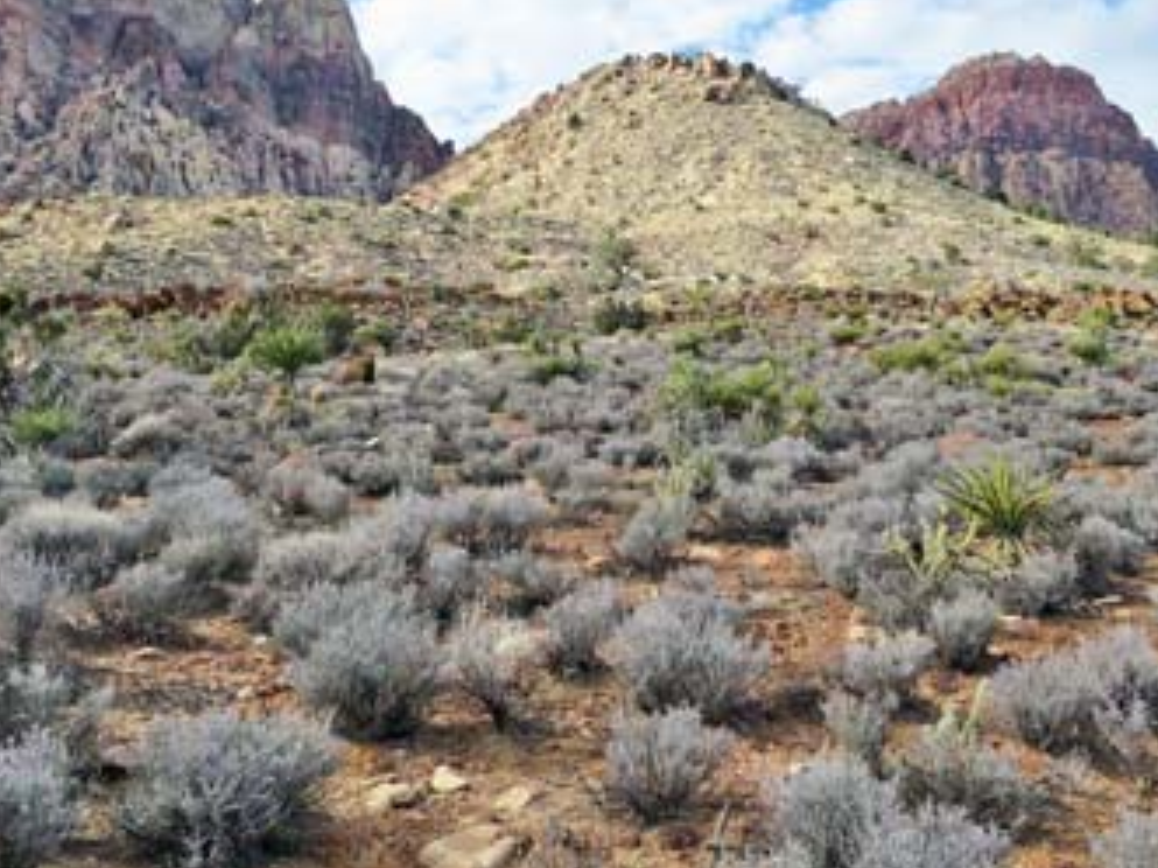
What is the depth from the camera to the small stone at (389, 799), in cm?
489.1
